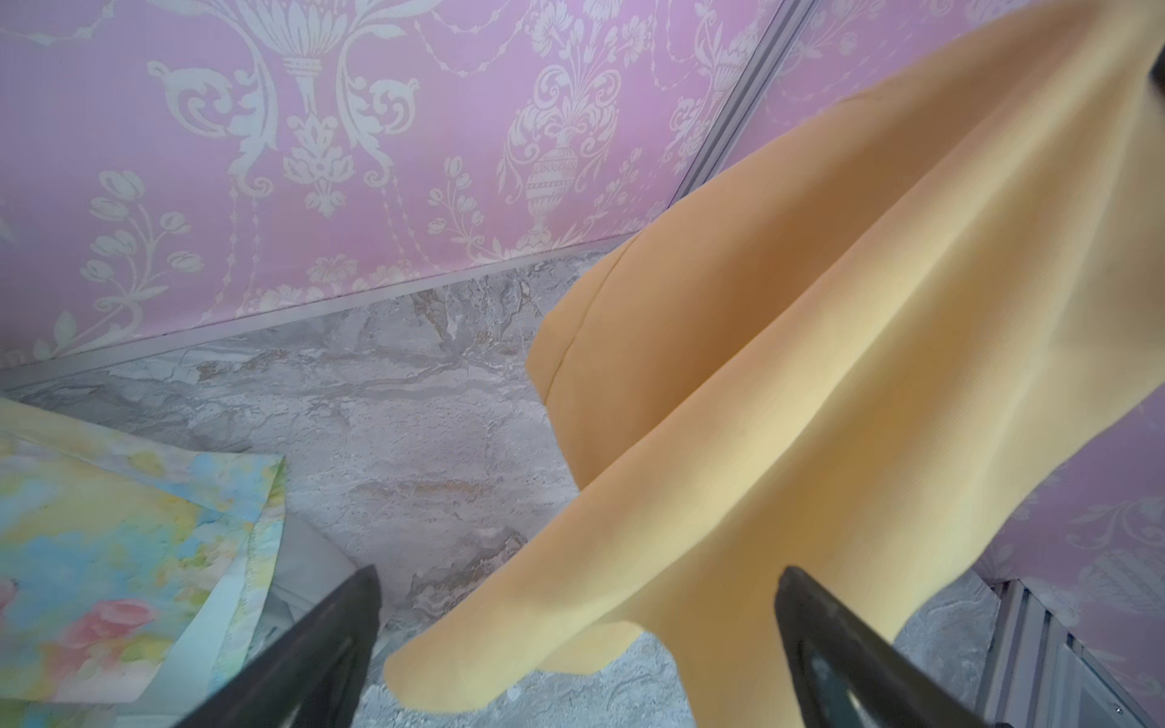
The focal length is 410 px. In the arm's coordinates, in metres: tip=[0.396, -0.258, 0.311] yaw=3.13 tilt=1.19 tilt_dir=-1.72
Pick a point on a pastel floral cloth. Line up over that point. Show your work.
Pastel floral cloth: at (131, 519)
Where the gripper would land: (446, 688)
Error right in the image ≈ -0.209 m
Error up in the image ≈ 0.073 m
Image right, in the arm's axes = (cos(yaw), sin(yaw)) = (cos(3.13), sin(3.13)) = (-1.000, 0.012)
Image up, in the arm's axes = (-sin(yaw), cos(yaw)) = (-0.012, -1.000)
Move = error right · image right + error up · image up = -0.209 · (-1.000, 0.012) + 0.073 · (-0.012, -1.000) = (0.208, -0.076) m
New position = tip + move = (0.396, -0.258) + (0.208, -0.076) = (0.604, -0.334) m
Length of the move = √(0.208² + (-0.076)²) = 0.221 m
Lined up already (within 0.02 m)? 0.221 ≥ 0.02, so no
